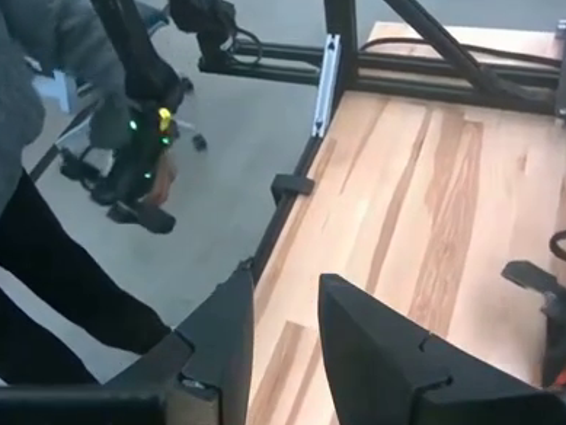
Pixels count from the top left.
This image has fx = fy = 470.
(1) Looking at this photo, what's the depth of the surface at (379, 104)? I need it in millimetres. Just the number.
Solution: 760
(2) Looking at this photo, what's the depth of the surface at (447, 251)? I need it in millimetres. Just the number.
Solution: 600
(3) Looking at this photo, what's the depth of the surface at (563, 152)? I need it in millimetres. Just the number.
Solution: 654
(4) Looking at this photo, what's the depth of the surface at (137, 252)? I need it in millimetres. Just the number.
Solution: 1713
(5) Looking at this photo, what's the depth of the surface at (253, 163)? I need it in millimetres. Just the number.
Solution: 1870
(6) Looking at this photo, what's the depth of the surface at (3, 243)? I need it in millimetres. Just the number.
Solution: 801
